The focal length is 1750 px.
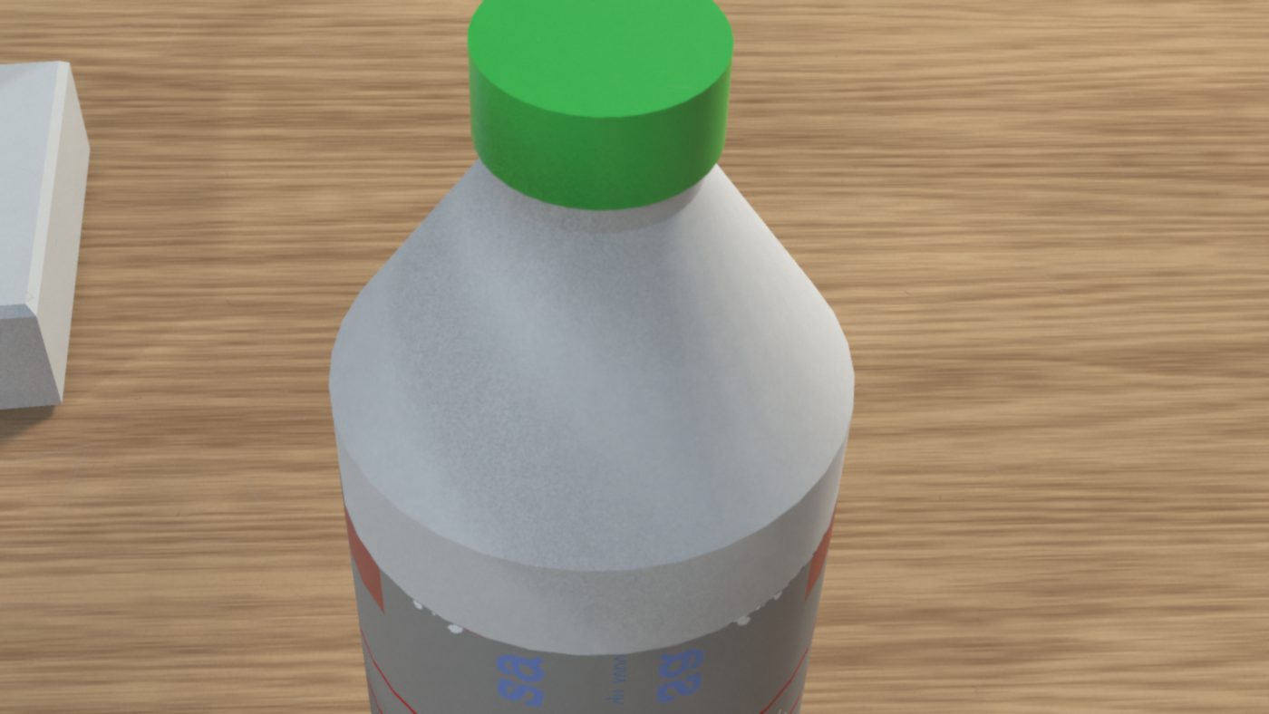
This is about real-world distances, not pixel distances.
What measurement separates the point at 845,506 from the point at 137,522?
0.149 metres

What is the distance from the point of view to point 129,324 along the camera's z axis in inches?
16.01

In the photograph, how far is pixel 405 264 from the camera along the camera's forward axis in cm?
22.1

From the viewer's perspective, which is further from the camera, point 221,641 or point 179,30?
point 179,30

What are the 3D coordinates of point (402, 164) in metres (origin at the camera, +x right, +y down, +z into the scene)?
(-0.060, -0.050, 0.451)

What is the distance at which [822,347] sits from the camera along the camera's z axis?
0.742 feet

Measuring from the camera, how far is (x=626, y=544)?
8.22 inches

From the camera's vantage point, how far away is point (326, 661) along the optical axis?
1.123 ft

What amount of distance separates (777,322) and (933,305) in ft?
0.693

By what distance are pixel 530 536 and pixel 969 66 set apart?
12.53 inches

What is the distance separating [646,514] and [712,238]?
3.4 centimetres

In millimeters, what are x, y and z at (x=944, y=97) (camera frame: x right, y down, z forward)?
(85, -71, 480)

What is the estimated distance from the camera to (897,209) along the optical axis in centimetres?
44.5

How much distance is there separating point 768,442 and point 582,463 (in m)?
0.024

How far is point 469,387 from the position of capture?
0.208 m

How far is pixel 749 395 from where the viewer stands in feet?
0.695

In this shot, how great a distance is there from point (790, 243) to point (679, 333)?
233 mm

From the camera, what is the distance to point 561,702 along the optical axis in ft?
0.751

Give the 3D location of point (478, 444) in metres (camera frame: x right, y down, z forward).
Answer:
(-0.019, 0.010, 0.209)

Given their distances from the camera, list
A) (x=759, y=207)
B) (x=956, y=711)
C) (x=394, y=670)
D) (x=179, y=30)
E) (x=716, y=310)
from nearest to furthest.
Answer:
(x=716, y=310) < (x=394, y=670) < (x=956, y=711) < (x=759, y=207) < (x=179, y=30)

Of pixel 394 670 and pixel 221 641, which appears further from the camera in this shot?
pixel 221 641

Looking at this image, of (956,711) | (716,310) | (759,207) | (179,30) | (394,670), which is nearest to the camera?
(716,310)
